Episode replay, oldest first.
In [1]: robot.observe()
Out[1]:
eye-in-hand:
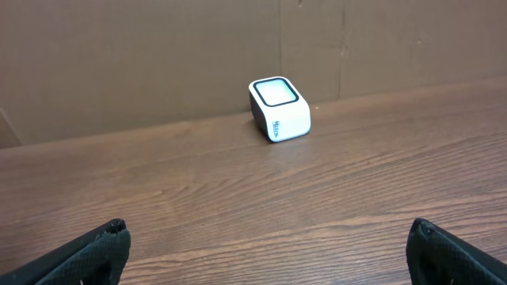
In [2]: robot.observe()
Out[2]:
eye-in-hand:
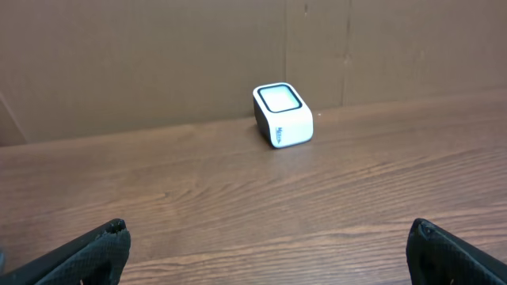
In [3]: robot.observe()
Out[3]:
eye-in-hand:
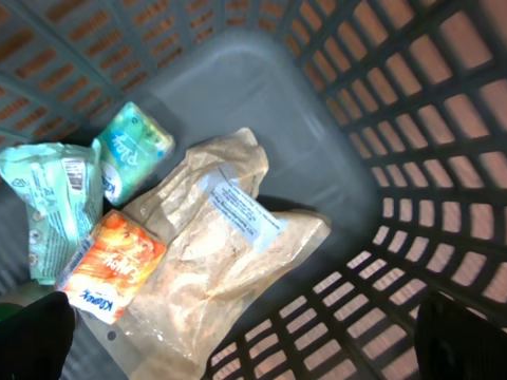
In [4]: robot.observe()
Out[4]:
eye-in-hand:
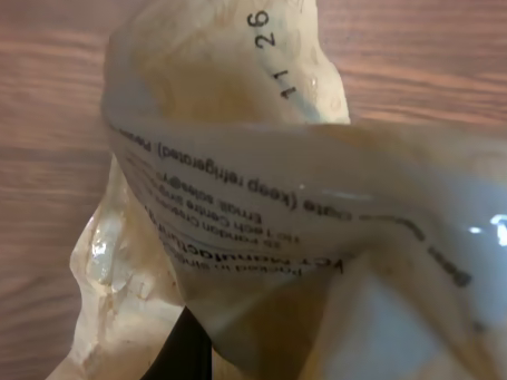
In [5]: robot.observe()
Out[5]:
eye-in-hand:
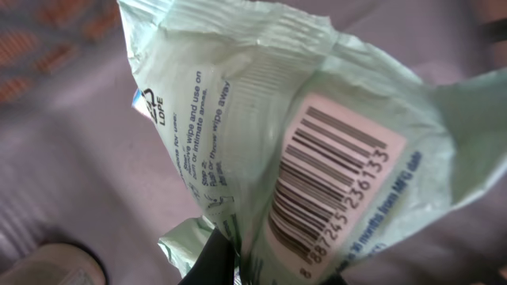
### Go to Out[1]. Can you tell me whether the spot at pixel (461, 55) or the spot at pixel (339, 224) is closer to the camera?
spot at pixel (339, 224)

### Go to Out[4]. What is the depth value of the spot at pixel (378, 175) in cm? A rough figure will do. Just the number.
27

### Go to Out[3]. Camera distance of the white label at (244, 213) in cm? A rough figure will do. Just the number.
26

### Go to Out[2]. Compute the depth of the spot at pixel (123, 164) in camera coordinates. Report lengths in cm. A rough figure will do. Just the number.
49

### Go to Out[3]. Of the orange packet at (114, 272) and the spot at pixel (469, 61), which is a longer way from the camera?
orange packet at (114, 272)

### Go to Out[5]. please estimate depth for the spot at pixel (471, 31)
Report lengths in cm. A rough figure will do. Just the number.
13

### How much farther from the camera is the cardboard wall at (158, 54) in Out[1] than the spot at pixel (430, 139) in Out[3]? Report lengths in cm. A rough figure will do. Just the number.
34

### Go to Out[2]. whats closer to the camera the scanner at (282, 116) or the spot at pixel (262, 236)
spot at pixel (262, 236)

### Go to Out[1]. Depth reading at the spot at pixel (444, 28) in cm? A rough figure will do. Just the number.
61

